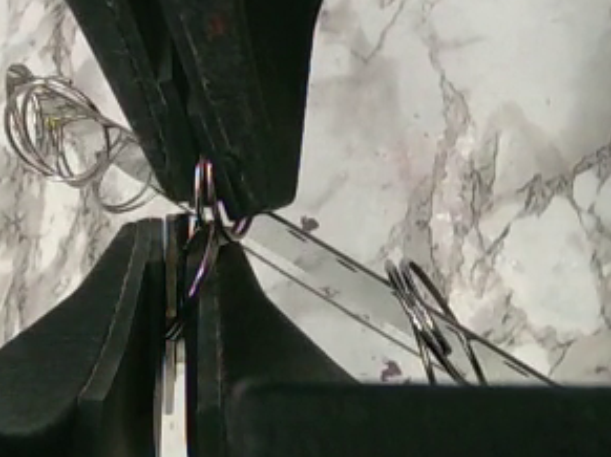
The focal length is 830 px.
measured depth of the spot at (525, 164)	376 mm
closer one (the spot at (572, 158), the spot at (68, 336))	the spot at (68, 336)
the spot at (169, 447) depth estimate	44 mm
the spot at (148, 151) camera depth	118 mm
